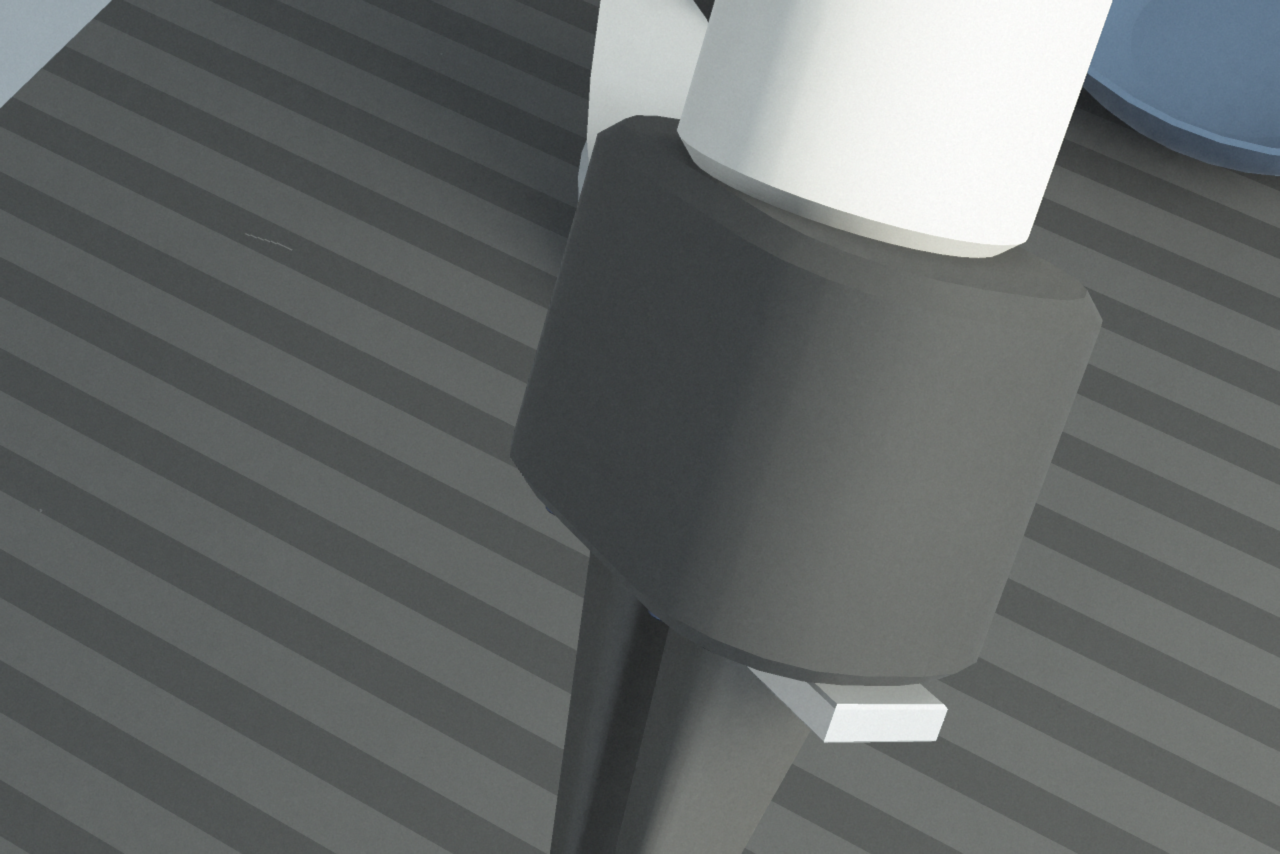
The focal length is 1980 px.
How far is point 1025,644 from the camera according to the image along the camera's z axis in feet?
1.928

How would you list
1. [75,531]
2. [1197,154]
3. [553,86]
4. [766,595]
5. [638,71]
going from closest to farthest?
[766,595], [638,71], [75,531], [1197,154], [553,86]

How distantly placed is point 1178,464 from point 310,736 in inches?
11.09

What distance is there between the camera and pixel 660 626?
0.312m

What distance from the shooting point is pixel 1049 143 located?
0.889ft

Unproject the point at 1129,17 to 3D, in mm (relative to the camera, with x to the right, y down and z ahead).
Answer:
(181, -151, 730)

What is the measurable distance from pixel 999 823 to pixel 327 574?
0.688ft

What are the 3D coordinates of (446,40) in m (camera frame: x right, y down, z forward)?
(-0.070, -0.141, 0.720)

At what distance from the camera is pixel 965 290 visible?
0.253 metres

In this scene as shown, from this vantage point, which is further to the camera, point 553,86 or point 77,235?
point 553,86

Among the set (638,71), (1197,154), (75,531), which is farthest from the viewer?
(1197,154)

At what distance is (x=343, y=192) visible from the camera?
2.224 feet

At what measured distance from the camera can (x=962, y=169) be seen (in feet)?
0.859

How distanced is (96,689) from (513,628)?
0.398 ft

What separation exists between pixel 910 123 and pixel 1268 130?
48.5 cm

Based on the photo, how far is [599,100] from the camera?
56.4 centimetres

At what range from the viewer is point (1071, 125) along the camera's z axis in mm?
705

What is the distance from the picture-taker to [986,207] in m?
0.266

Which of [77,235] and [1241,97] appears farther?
[1241,97]

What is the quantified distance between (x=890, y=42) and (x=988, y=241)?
32 mm

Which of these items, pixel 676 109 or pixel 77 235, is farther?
pixel 77 235

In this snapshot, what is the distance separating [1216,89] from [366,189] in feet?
1.002

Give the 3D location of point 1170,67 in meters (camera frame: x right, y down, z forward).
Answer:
(0.192, -0.130, 0.717)
